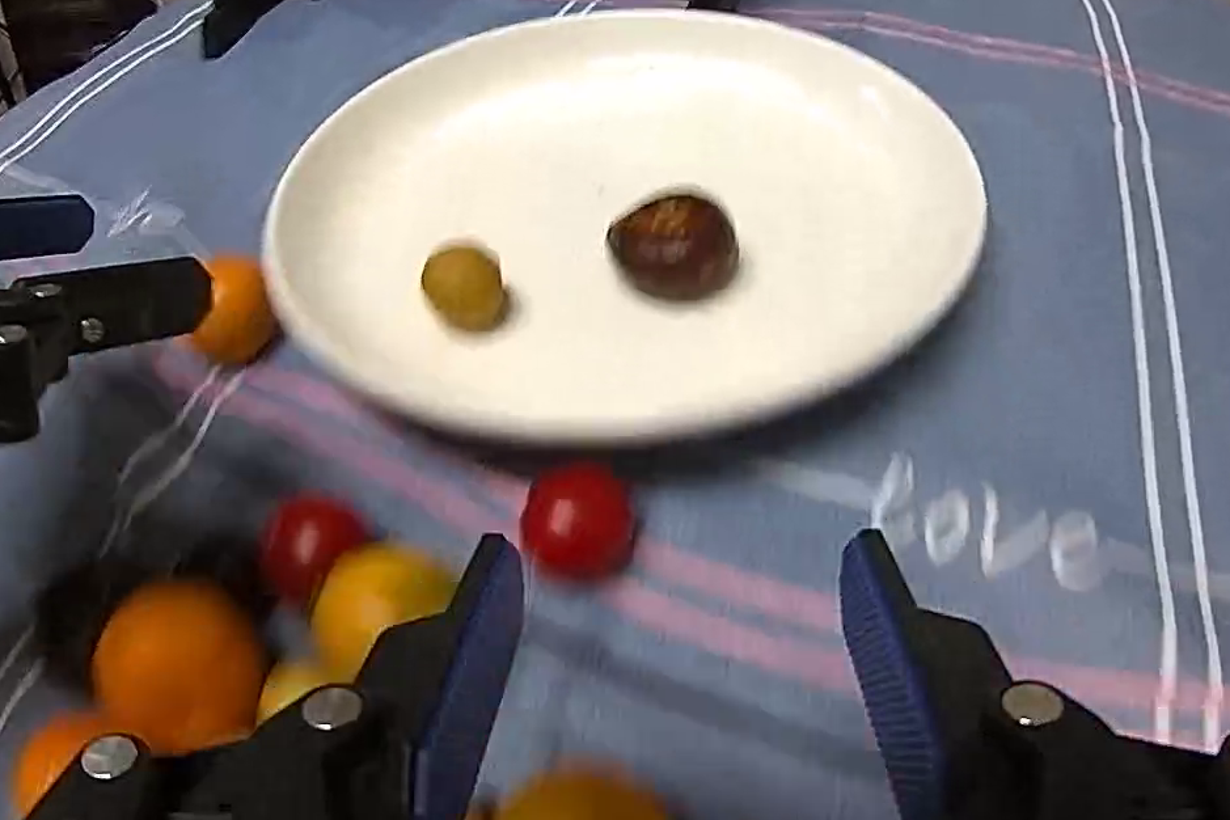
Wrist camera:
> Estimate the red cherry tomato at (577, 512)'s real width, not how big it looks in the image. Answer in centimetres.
2.8
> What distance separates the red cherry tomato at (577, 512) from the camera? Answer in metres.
0.192
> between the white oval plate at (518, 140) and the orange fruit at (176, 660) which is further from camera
white oval plate
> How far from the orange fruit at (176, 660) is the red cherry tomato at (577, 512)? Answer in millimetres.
105
